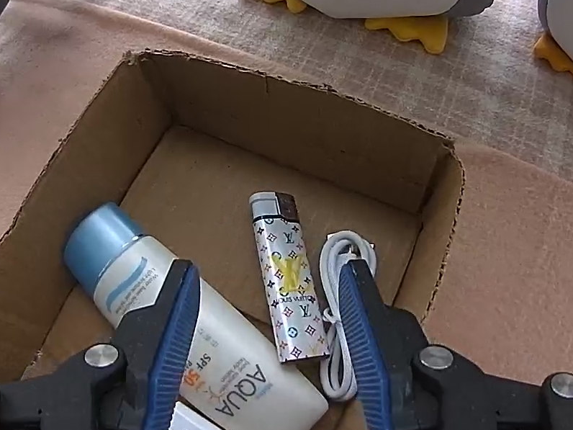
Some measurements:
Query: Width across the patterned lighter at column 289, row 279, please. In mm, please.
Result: 22 millimeters
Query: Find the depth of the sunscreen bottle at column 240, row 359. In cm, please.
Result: 17.1 centimeters
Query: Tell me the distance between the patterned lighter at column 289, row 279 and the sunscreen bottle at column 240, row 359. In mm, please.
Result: 41 millimeters
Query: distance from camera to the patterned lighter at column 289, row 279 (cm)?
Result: 18.8 centimeters
